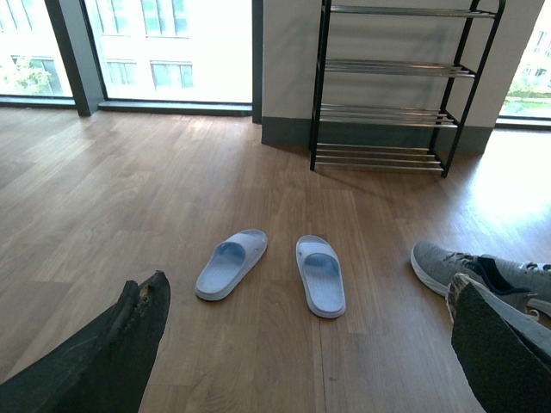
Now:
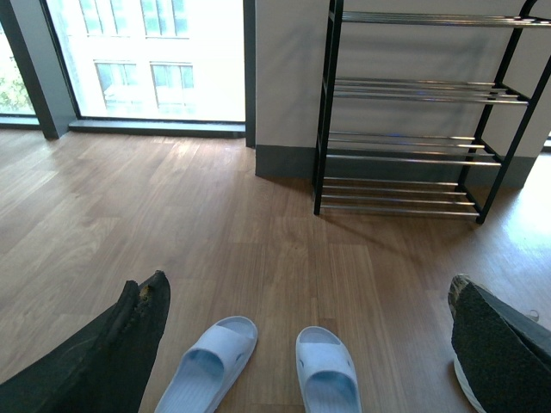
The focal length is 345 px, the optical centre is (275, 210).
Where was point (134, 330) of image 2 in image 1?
on the gripper
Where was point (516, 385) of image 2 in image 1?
on the gripper
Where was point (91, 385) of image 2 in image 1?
on the gripper
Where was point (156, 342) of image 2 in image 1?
on the gripper
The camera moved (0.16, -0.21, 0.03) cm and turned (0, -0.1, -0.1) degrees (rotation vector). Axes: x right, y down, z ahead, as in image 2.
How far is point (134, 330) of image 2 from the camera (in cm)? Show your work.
Same point in image 1: it moves with the camera, so can't triangulate
Depth by eye ≈ 7.8 cm
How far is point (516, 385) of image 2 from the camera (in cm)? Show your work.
Same point in image 1: it moves with the camera, so can't triangulate
Depth by eye ≈ 7.4 cm
